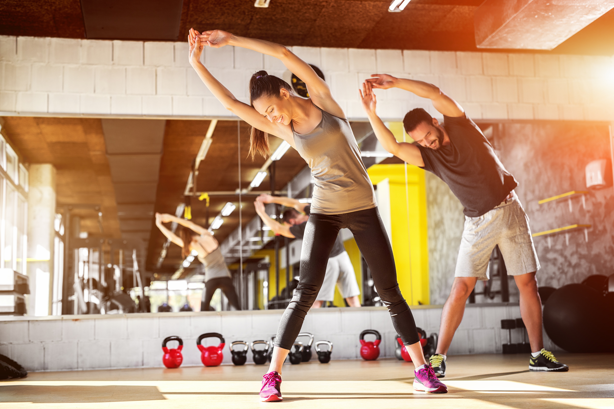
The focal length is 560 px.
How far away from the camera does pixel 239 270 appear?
15.5 feet

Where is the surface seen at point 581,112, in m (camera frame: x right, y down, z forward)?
(2.59, -0.87, 5.28)

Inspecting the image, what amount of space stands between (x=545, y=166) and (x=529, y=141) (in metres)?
0.31

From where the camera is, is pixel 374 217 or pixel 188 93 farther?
pixel 188 93

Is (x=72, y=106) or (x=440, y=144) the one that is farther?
(x=72, y=106)

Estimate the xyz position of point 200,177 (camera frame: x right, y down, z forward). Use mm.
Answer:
(-923, -236, 4871)

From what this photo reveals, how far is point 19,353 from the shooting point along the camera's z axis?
4.25 metres

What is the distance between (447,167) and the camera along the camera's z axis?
3.31 meters

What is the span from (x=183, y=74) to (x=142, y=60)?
35 centimetres

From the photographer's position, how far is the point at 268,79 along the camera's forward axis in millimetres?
2348

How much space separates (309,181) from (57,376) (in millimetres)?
2563

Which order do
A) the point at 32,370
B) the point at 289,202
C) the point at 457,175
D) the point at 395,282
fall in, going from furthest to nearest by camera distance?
the point at 289,202 → the point at 32,370 → the point at 457,175 → the point at 395,282

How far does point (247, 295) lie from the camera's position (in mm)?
4750

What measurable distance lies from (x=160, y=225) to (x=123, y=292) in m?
0.62

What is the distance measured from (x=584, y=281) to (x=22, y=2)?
16.7 feet

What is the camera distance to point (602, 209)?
531 centimetres

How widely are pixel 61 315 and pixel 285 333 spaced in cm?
274

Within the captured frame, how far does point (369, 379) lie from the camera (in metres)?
3.04

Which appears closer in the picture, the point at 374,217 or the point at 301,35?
the point at 374,217

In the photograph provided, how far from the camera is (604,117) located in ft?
17.3

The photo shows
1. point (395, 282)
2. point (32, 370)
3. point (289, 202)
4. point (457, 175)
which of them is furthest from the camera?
point (289, 202)

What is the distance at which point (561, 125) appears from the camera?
534 cm

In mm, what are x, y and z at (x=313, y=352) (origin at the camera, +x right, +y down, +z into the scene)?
(56, 1234, 4676)
